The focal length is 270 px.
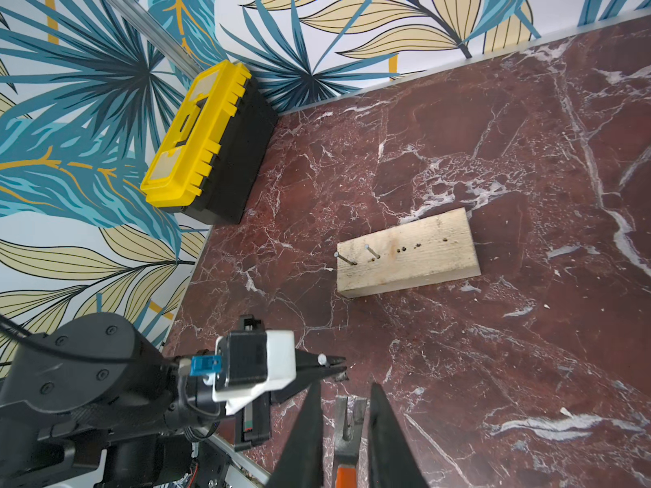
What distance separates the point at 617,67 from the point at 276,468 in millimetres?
577

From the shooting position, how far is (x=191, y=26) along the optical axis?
26.20 inches

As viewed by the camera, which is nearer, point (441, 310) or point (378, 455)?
point (378, 455)

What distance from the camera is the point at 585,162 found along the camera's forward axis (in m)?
0.333

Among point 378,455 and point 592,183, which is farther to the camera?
point 592,183

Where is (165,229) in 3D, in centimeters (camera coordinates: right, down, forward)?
(-42.2, -3.6, 76.0)

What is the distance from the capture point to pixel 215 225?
76.2 centimetres

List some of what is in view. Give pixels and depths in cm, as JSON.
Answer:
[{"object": "yellow toolbox", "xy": [201, 135], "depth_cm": 60.8}, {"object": "block", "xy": [408, 262], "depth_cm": 37.8}]

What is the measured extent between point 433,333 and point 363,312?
0.111 meters

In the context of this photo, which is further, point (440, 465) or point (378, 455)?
point (440, 465)

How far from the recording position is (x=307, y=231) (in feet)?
1.851

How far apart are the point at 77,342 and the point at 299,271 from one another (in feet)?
1.197

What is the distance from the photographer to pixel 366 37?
1.823 feet

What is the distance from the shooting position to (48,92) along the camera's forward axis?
1.894 feet

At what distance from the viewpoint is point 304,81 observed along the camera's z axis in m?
0.703

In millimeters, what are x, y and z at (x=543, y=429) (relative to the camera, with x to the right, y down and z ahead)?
(228, 180, 272)

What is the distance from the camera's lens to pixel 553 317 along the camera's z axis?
0.980 ft

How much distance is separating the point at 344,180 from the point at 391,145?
0.111 m
